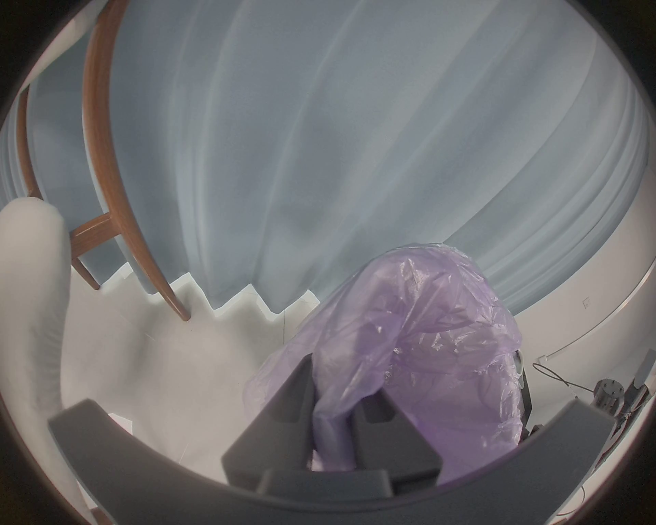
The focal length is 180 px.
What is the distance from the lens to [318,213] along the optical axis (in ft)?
0.849

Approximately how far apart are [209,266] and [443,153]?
0.482 m

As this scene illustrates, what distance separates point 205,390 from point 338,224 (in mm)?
516

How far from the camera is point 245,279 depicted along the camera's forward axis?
0.481 m

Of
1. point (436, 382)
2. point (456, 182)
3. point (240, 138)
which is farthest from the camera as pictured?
point (456, 182)

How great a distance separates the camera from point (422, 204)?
0.306m

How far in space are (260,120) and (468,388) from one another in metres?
0.379

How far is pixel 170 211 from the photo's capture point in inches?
10.54

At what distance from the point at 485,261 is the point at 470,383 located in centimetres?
53.2

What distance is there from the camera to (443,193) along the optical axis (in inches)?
10.73

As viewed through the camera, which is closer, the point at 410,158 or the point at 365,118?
the point at 365,118

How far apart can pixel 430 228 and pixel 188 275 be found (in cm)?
66.5

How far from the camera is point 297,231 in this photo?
303mm

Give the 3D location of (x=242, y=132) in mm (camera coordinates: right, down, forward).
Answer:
(-100, -153, 165)

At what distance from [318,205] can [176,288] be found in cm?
51.2

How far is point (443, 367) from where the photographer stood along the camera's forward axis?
0.145 meters

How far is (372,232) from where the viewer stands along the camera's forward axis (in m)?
0.398

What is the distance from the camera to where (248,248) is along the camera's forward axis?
38.0 centimetres

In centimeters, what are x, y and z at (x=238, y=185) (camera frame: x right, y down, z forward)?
(-13.0, -11.1, 22.7)

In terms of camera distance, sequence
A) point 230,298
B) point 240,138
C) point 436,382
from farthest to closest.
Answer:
point 230,298 → point 240,138 → point 436,382

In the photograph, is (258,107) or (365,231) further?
(365,231)

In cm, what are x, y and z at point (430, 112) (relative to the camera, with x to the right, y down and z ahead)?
(14.6, -21.3, 18.2)

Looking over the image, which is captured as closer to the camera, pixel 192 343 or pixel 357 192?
pixel 357 192
